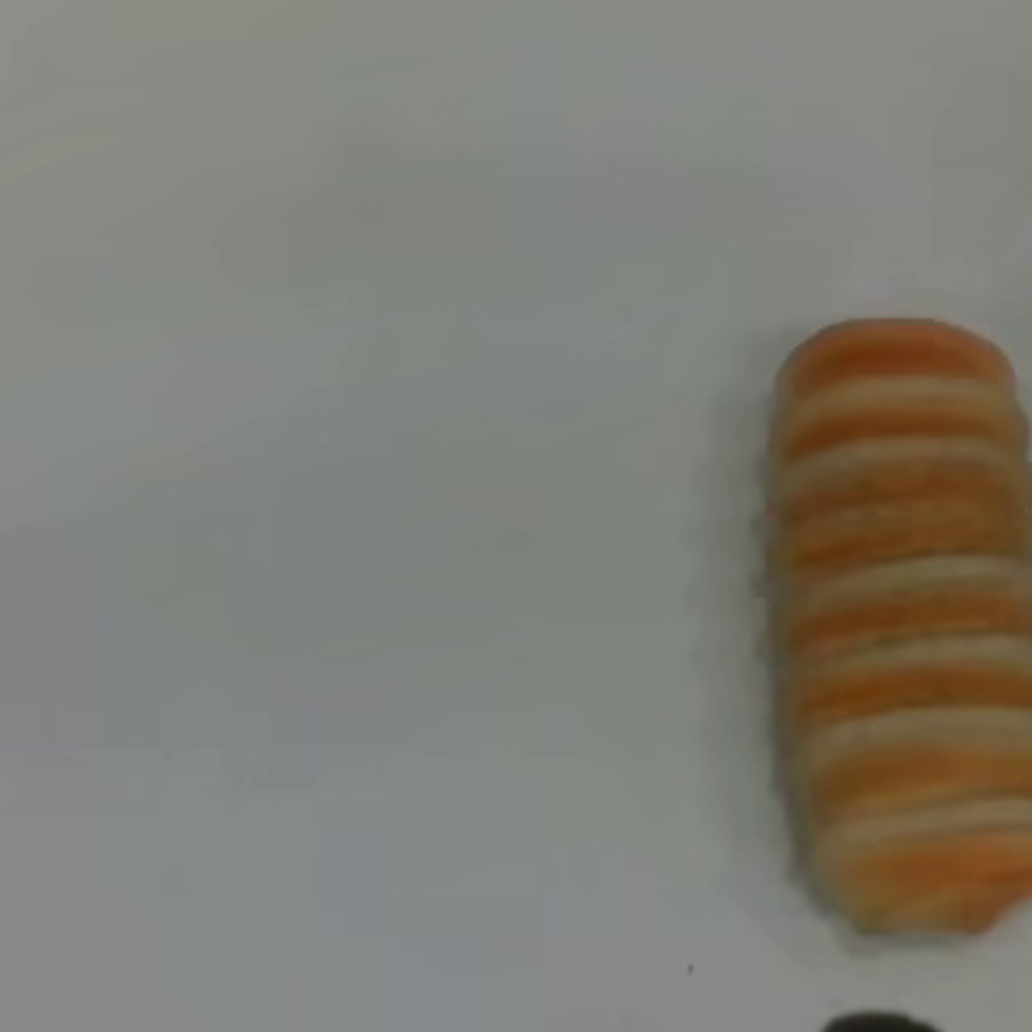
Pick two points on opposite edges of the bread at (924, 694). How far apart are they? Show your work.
Actual size ≈ 14.5 cm
Edge pixels: (893, 322), (945, 929)
Size in pixels = √((945 - 893)² + (929 - 322)²) = 609 px
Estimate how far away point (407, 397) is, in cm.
53.9
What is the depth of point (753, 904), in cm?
48.8
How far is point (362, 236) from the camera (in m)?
0.56
